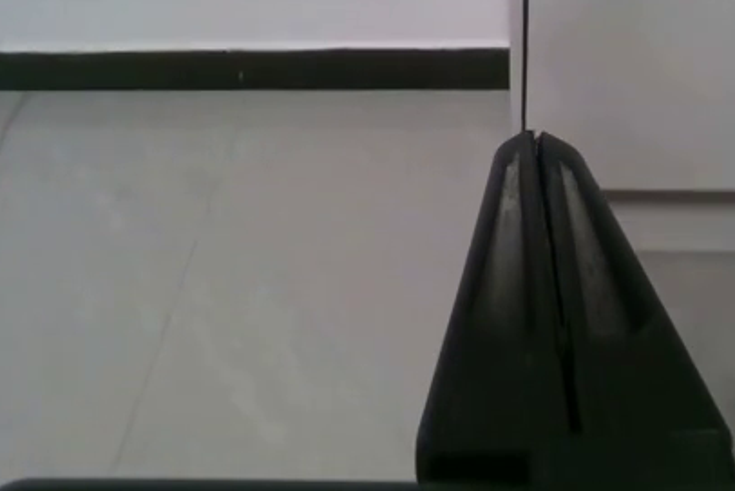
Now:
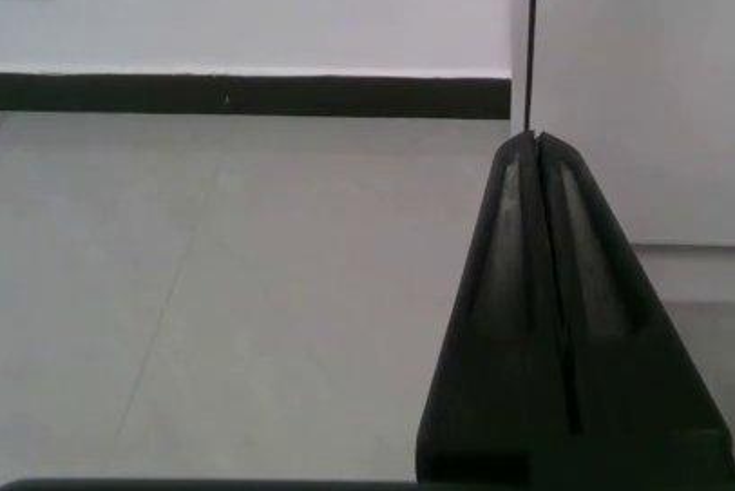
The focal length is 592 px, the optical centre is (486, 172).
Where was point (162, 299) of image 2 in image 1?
[183, 260]
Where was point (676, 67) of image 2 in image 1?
[661, 8]
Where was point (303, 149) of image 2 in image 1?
[313, 120]
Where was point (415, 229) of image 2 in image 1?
[422, 191]
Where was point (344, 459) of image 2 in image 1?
[360, 401]
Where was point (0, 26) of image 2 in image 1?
[26, 6]
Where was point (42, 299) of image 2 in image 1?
[70, 262]
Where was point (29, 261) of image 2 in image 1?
[57, 228]
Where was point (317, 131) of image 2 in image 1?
[327, 103]
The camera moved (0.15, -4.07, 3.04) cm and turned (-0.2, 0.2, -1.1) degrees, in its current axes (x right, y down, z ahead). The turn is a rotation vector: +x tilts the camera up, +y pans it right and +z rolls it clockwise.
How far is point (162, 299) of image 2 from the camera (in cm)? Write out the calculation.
In image 1: (183, 260)
Lens distortion: small
Without the rotation = (183, 260) rotated by (0.2, -0.2, 1.1) degrees = (179, 252)
Shift in y = 252 − 299 = -47 px
Pixels from centre = 252 − 172 = 80 px
Depth = (focal length × move down − pixels from centre × move ahead) / shift = (592 × (-4.07) − 80 × 3.04) / (-47) = (-2409.44 − 243.2) / (-47) = -2652.64 / (-47) = 56.4 cm
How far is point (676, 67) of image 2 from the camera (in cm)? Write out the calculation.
In image 1: (661, 8)
Lens distortion: small
Without the rotation = (661, 8) rotated by (0.2, -0.2, 1.1) degrees = (662, 9)
Shift in y = 9 − 67 = -58 px
Pixels from centre = 9 − 172 = -163 px
Depth = (focal length × move down − pixels from centre × move ahead) / shift = (592 × (-4.07) − (-163) × 3.04) / (-58) = (-2409.44 − (-495.52)) / (-58) = -1913.92 / (-58) = 33.0 cm
